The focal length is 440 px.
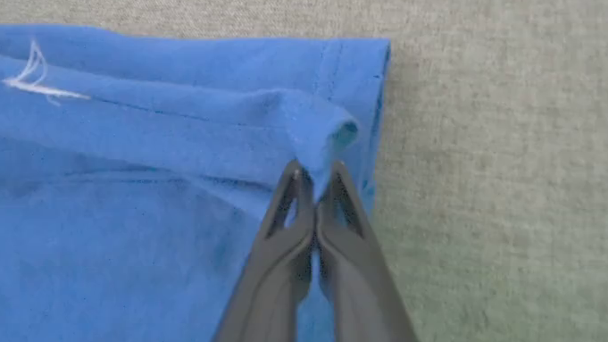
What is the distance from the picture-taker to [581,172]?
4.35 inches

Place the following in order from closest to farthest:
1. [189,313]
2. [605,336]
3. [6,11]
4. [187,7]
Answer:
1. [605,336]
2. [189,313]
3. [187,7]
4. [6,11]

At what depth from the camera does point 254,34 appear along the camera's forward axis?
0.14 metres

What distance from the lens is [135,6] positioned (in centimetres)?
16.3

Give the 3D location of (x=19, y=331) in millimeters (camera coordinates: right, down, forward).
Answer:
(-84, 47, 138)

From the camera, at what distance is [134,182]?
0.14 meters

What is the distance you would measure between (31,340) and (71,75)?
0.265 feet

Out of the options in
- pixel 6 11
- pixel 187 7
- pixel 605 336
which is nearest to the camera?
pixel 605 336

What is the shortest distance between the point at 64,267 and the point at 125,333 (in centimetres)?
3.0

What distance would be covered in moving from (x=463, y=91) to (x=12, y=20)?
0.18 meters

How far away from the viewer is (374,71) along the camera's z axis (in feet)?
0.41

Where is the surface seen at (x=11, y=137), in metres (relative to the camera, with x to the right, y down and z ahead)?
(-0.099, -0.012, 0.151)

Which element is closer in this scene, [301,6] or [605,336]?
[605,336]

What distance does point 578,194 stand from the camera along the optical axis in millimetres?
110

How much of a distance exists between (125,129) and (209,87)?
1.10 inches

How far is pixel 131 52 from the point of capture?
149 millimetres

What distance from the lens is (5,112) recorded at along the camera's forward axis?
14.9cm

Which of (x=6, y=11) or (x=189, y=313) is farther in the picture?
(x=6, y=11)

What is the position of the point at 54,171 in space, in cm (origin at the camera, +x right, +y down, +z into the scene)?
(-8.5, 0.0, 15.3)

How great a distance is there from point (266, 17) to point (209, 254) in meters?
0.08

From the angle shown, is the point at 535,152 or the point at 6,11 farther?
the point at 6,11

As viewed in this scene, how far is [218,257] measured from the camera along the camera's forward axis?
12.6 cm

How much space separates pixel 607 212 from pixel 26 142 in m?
0.18
